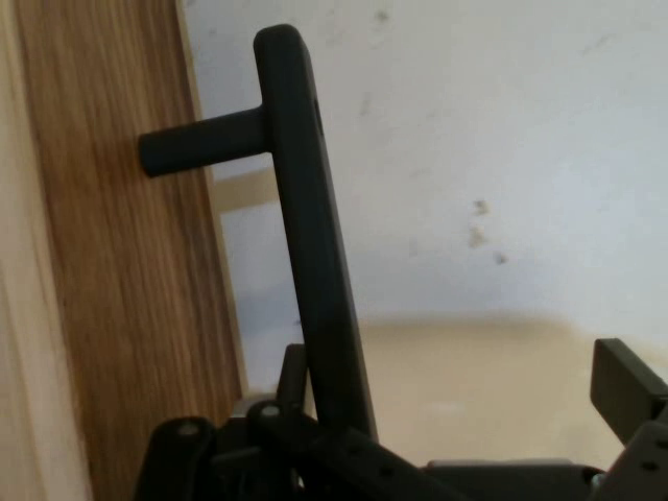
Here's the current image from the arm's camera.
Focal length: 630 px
Give me the depth of the surface at (539, 86). No need to be exact. Say it as you would aloud. Twenty-four centimetres.
I need to know if the handle at (312, 240) is closer than 20 centimetres to the camera. Write 1 for yes and 0 for no. 1
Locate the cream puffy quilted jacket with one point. Not in this picture.
